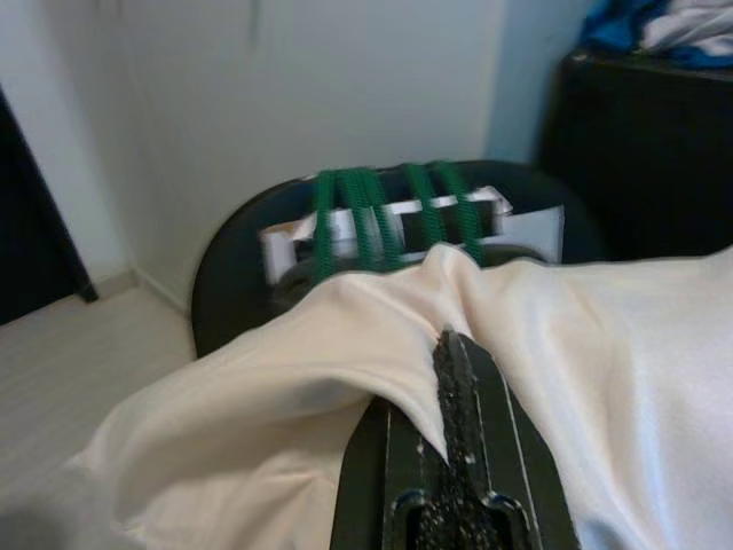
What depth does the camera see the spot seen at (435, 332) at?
0.107 meters
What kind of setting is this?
It is an indoor room with pale walls and a light-coloured floor.
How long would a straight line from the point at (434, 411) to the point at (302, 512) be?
0.042 meters
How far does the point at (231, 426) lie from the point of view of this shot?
0.108 meters
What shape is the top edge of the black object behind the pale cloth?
Its top edge is broad with rounded corners.
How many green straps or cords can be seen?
Five green strands.
